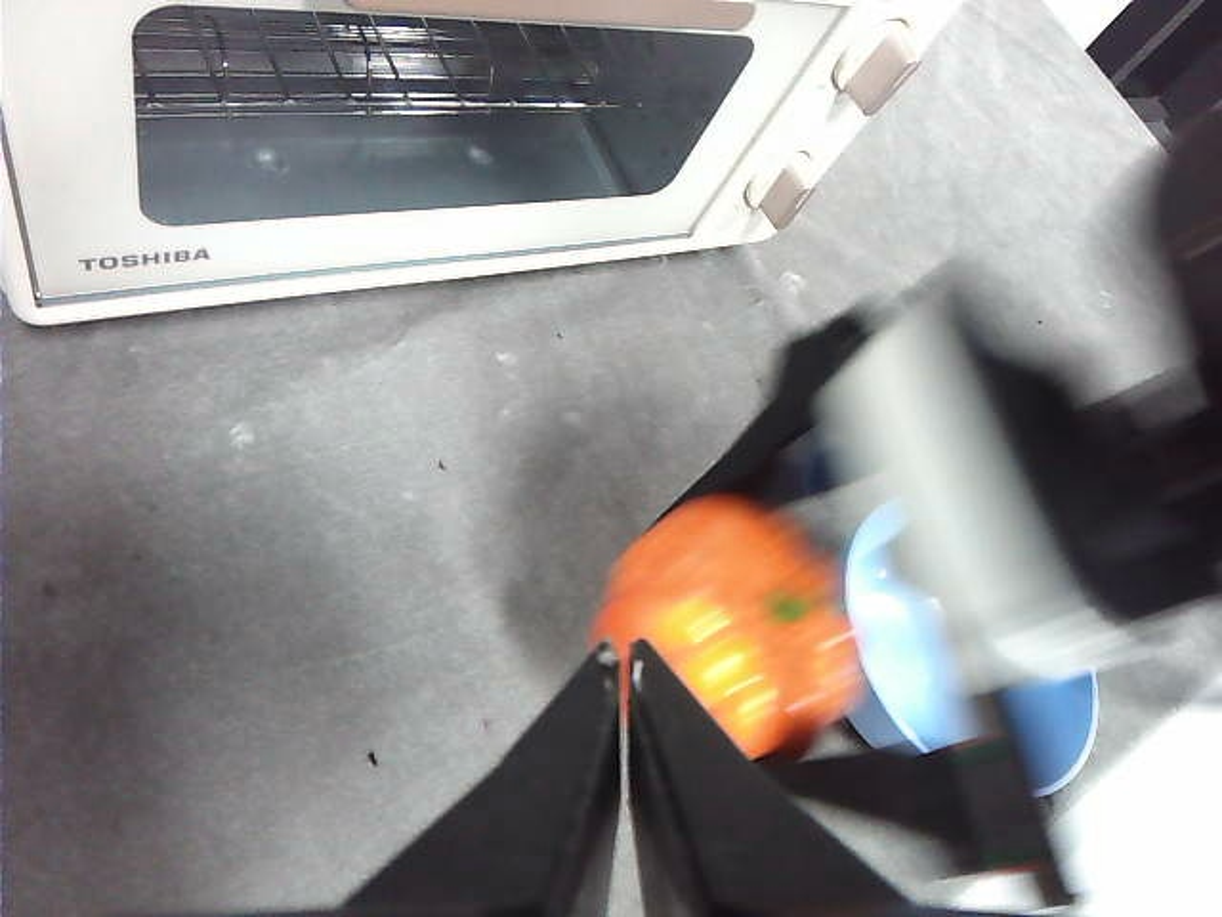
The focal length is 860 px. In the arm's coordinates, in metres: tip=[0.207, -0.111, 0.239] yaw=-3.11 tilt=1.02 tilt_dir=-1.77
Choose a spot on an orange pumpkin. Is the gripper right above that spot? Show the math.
Orange pumpkin: pixel (722, 583)
Spot straight below the gripper: (398, 905)
Gap right in the image: about 0.049 m
Gap up in the image: about 0.053 m
Image right, in the arm's axes = (cos(yaw), sin(yaw)) = (cos(-3.11), sin(-3.11)) = (-1.000, -0.032)
Image up, in the arm's axes = (-sin(yaw), cos(yaw)) = (0.032, -1.000)
Move = gap right * image right + gap up * image up = 0.049 * (-1.000, -0.032) + 0.053 * (0.032, -1.000) = (-0.047, -0.055) m
Goal = tip + move = (0.207, -0.111) + (-0.047, -0.055) = (0.160, -0.166) m
Distance to move = sqrt((-0.047)^2 + (-0.055)^2) = 0.072 m
Lined up (within 0.02 m)? 0.072 >= 0.02, so no
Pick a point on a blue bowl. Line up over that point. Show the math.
Blue bowl: pixel (902, 725)
Spot straight below the gripper: (398, 905)
Gap right in the image: about 0.179 m
Gap up in the image: about 0.066 m
Image right, in the arm's axes = (cos(yaw), sin(yaw)) = (cos(-3.11), sin(-3.11)) = (-1.000, -0.032)
Image up, in the arm's axes = (-sin(yaw), cos(yaw)) = (0.032, -1.000)
Move = gap right * image right + gap up * image up = 0.179 * (-1.000, -0.032) + 0.066 * (0.032, -1.000) = (-0.177, -0.072) m
Goal = tip + move = (0.207, -0.111) + (-0.177, -0.072) = (0.030, -0.183) m
Distance to move = sqrt((-0.177)^2 + (-0.072)^2) = 0.191 m
Lined up before moving (within 0.02 m)? 0.191 >= 0.02, so no
